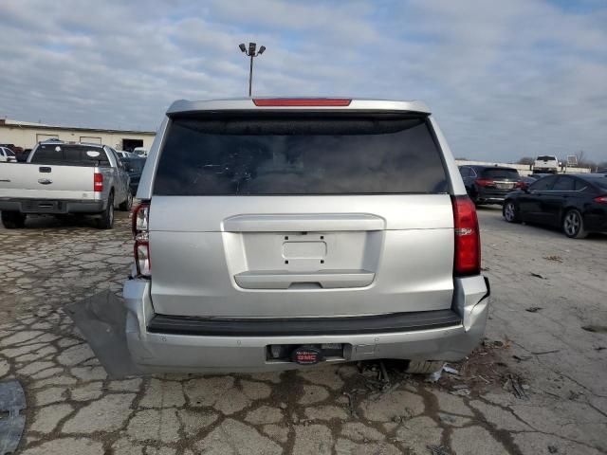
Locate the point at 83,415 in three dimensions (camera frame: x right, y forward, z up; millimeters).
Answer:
(-1371, 2727, -1176)

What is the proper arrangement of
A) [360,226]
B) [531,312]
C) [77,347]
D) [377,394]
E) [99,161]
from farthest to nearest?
[99,161] → [531,312] → [77,347] → [377,394] → [360,226]

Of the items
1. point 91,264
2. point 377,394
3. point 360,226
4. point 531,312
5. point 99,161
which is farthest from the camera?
point 99,161

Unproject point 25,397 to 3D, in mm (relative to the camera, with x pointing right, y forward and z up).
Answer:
(-1851, 2902, -1132)

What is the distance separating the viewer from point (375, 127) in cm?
260

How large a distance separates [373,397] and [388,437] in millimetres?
432

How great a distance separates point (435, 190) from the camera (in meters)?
2.54

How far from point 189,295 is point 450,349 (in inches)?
59.5

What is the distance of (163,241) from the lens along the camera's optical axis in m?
2.37

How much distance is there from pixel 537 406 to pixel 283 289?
1.96 m

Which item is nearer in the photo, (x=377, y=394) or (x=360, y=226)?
(x=360, y=226)

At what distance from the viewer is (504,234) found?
34.2 ft

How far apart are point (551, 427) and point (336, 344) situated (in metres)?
1.50

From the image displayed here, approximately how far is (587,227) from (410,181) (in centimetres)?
899

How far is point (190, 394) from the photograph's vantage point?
3020 mm

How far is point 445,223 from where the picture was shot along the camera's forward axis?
2461 millimetres

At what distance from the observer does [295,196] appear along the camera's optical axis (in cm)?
241

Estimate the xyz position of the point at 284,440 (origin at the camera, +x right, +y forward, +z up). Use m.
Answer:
(-0.11, 2.54, -1.24)

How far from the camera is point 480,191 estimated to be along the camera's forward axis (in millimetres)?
15617

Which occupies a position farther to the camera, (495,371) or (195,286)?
(495,371)

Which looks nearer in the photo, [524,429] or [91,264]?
[524,429]

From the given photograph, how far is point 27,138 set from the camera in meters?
47.8

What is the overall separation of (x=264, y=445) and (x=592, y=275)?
608cm
